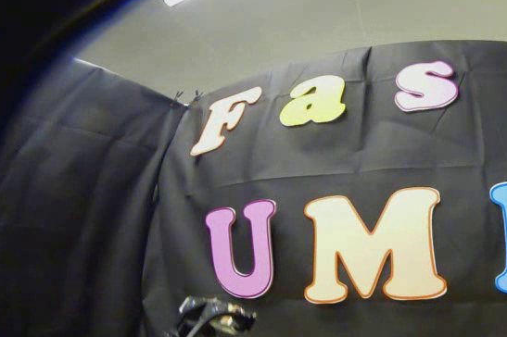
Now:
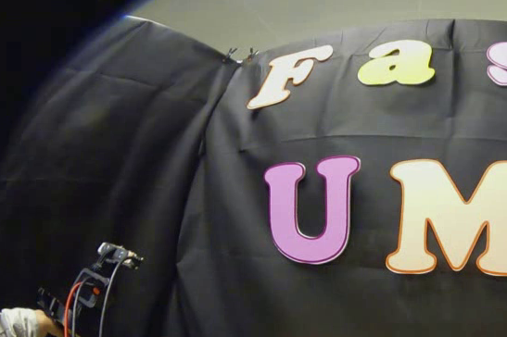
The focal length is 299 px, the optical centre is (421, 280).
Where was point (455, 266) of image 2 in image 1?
[364, 293]
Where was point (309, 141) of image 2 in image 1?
[237, 186]
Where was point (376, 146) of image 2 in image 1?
[293, 187]
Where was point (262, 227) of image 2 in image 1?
[208, 267]
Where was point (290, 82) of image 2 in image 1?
[225, 128]
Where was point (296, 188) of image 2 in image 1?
[229, 231]
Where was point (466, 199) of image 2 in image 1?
[370, 230]
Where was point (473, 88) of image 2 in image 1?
[381, 118]
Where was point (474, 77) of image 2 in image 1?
[382, 106]
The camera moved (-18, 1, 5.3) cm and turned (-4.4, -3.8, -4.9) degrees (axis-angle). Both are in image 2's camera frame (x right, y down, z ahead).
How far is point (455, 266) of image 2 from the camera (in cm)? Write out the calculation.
In image 1: (364, 293)
Lens distortion: small
Without the rotation = (364, 293) rotated by (4.4, 3.8, 4.9) degrees = (384, 266)
Shift in x = 384 − 455 = -71 px
Pixels from centre = 384 − 421 = -37 px
Depth = (focal length × move right − pixels from centre × move ahead) / shift = (299 × (-18) − (-37) × 5.3) / (-71) = (-5382 − (-196.1)) / (-71) = -5185.9 / (-71) = 73.0 cm
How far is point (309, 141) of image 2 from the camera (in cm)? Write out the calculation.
In image 1: (237, 186)
Lens distortion: too large to triangulate
Estimated depth ≈ 77.4 cm
